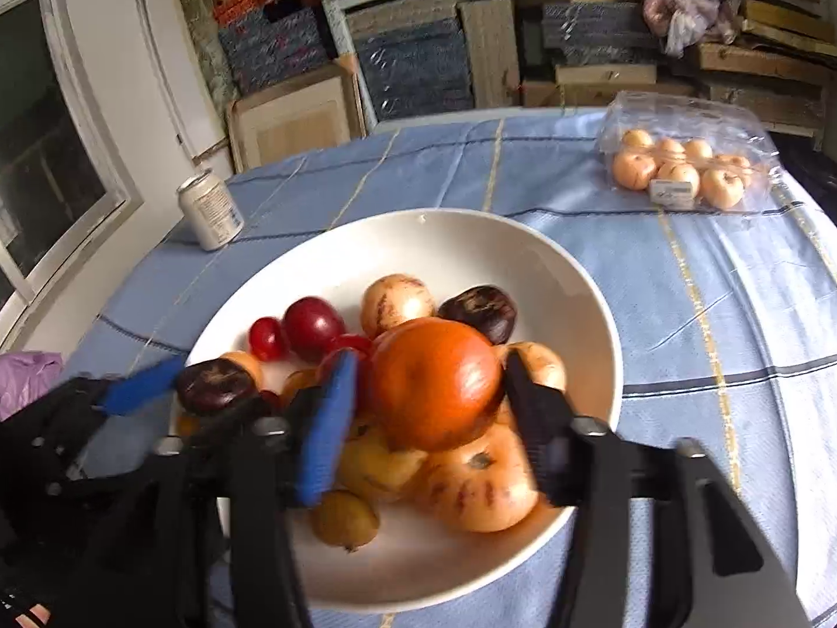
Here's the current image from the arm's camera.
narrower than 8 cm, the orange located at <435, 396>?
yep

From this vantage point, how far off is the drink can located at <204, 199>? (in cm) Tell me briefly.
Its depth is about 35.3 cm.

